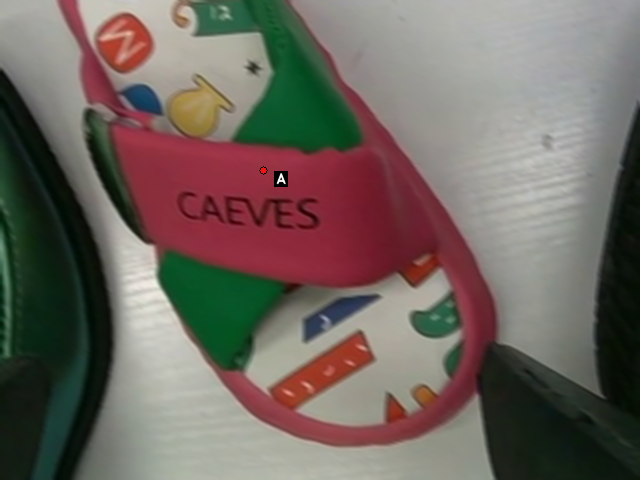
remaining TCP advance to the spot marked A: 8.2 cm
